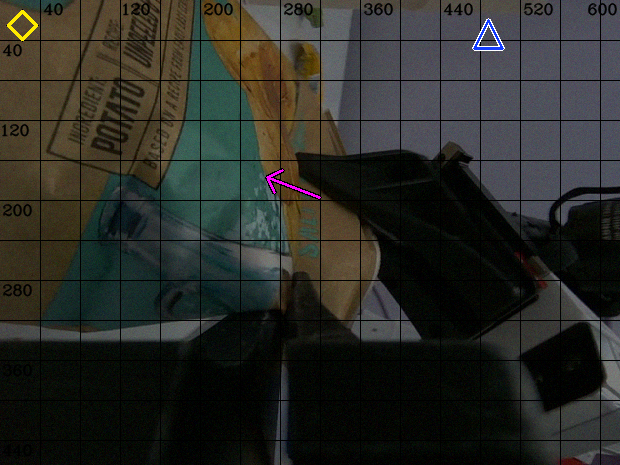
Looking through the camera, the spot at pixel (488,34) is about 67.9 cm away.
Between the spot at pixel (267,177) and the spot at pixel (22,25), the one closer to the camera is the spot at pixel (22,25).
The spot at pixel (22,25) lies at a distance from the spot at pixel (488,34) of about 79.1 cm.
